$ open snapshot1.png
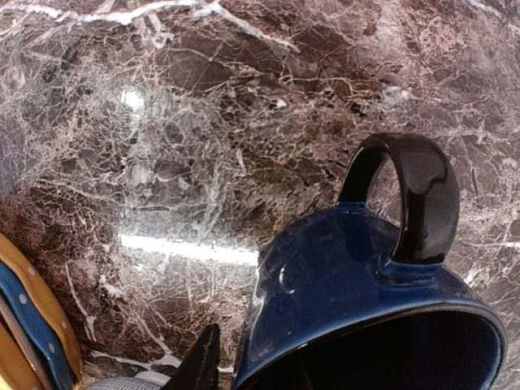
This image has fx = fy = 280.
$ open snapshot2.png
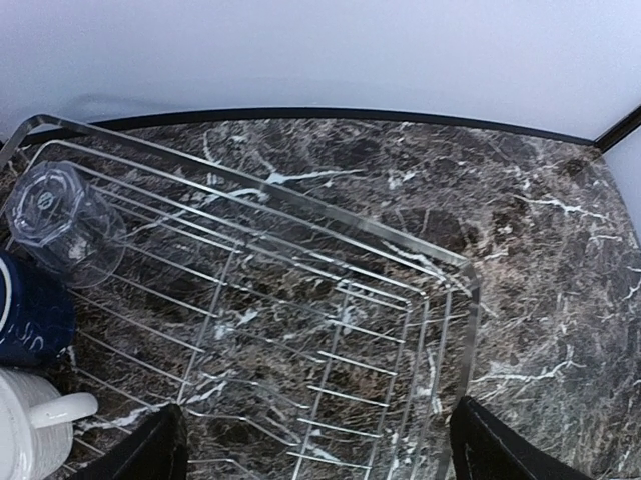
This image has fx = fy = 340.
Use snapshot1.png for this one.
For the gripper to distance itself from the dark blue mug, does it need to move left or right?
left
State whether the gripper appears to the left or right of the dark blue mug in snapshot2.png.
right
